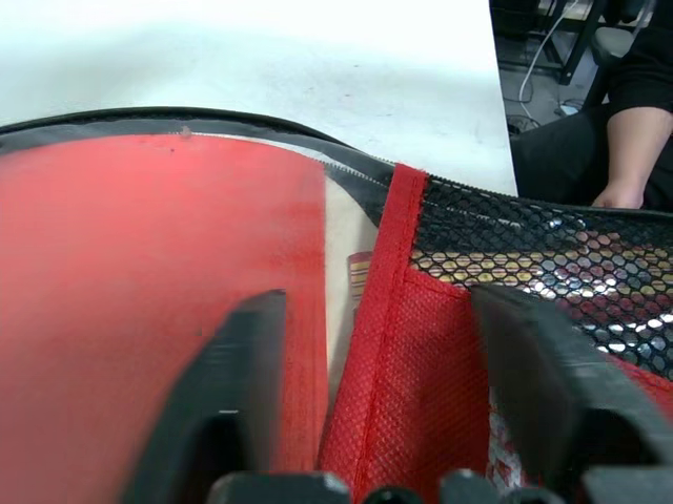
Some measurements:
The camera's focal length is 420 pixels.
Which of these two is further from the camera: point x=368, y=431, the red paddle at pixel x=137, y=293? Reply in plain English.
That's the red paddle at pixel x=137, y=293.
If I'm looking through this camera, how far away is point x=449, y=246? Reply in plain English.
Around 12.2 centimetres.
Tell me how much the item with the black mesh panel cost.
I can't tell its price from the photo.
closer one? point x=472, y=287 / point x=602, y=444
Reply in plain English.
It looks like point x=602, y=444 is nearer.
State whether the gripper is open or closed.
It is open.
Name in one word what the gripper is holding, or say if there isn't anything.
Nothing
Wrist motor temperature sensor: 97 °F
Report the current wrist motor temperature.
97 °F
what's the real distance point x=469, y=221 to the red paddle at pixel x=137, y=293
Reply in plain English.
The distance is about 9.7 centimetres.
